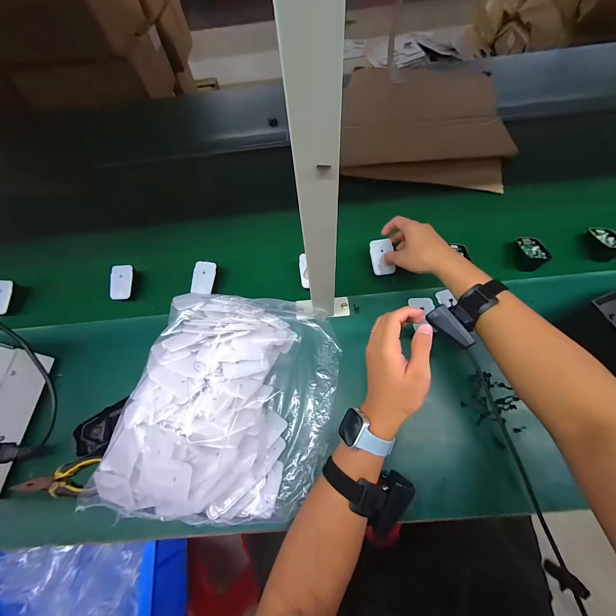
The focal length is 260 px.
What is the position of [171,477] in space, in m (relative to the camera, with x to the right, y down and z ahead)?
(-0.169, 0.210, 0.324)

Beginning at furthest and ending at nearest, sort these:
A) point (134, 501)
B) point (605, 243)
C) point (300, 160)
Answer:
point (605, 243) → point (134, 501) → point (300, 160)

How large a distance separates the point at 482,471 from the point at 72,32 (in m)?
1.691

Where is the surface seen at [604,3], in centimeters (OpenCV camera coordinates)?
(141.9, -146.1, 125.4)

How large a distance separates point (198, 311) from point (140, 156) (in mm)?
1268

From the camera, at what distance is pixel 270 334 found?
0.426 m

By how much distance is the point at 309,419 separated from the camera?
0.409m

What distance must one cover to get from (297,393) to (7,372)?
0.444 meters

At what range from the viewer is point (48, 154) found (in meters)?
1.017

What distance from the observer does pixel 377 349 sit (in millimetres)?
326

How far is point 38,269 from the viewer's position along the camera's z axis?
0.592 meters

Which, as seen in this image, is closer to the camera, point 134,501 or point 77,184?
point 134,501

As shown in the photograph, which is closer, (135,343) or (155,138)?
(135,343)

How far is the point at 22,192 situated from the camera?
3.201ft

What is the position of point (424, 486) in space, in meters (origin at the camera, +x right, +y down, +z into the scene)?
(0.163, 0.250, 0.366)

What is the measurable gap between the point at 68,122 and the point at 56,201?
0.317 meters

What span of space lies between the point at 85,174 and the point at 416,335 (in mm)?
1520

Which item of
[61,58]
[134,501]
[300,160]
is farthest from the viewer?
[61,58]

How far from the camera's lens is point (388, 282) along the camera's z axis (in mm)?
697

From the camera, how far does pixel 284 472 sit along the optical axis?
379mm

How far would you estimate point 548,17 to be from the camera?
1.464 metres

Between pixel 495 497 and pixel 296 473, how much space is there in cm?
26.6
